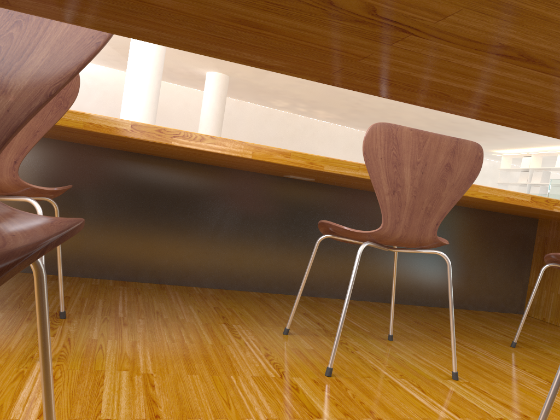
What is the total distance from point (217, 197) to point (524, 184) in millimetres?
10158

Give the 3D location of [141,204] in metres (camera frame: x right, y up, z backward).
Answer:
(-0.60, 0.02, -2.10)

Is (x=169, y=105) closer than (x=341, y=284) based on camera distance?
No

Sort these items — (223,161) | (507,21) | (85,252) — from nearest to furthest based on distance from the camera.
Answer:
1. (507,21)
2. (223,161)
3. (85,252)

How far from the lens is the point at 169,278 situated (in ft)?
7.09

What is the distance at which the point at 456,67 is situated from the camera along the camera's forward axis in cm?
35

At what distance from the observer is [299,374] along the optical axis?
1269 millimetres

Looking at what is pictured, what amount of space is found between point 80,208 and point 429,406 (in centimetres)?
154

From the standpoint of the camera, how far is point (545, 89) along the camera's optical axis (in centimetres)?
37

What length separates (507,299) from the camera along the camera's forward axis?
2752 mm

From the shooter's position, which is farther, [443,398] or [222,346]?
[222,346]

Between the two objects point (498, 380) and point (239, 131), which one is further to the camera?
point (239, 131)

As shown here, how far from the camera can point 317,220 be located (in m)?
2.36

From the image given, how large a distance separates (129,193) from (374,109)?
8197 mm

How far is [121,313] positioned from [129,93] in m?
4.78

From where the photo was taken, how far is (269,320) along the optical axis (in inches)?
70.7

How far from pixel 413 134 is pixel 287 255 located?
1.14m

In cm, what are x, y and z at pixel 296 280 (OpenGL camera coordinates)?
(8, -34, -235)

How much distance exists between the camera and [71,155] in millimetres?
2005

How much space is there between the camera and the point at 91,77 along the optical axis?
31.9ft

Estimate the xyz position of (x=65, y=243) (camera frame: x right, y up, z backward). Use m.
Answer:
(-0.89, -0.14, -2.02)

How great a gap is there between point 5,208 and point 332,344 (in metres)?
1.28

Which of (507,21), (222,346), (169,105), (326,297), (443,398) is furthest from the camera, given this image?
(169,105)
